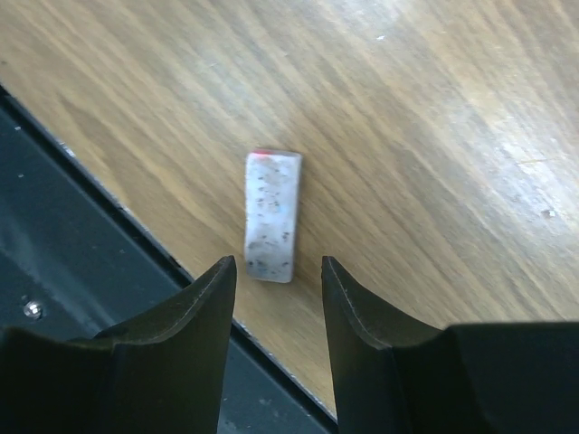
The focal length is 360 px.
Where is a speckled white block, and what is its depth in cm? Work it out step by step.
Position in the image: (270, 212)
Endpoints: (265, 280), (274, 151)
Apparent size = sqrt((274 - 265)^2 + (280 - 151)^2) = 129 px
Real size ≈ 5.4 cm
Depth = focal length * real size / apparent size = 360 * 5.4 / 129 = 15.1 cm
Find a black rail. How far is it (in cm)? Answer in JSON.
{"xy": [71, 208], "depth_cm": 17.1}
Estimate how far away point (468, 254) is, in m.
0.145
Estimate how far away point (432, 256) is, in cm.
14.8
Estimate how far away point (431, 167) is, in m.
0.136
